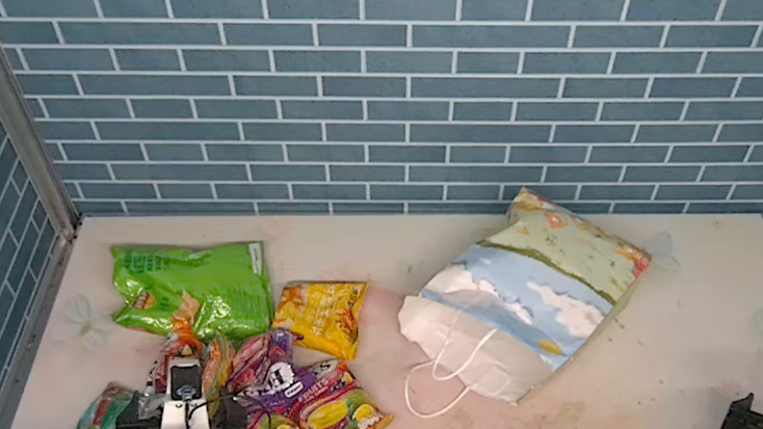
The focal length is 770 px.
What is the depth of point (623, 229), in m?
1.242
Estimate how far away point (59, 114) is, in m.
1.137
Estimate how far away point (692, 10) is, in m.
1.006
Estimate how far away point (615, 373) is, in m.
1.072
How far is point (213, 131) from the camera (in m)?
1.156
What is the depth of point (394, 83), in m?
1.090
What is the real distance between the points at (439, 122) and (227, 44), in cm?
32.4
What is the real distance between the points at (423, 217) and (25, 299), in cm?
63.5
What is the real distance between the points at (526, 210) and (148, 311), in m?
0.546
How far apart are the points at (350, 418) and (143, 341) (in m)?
0.335
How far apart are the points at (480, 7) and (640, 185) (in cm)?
42.3
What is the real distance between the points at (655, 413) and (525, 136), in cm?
45.1
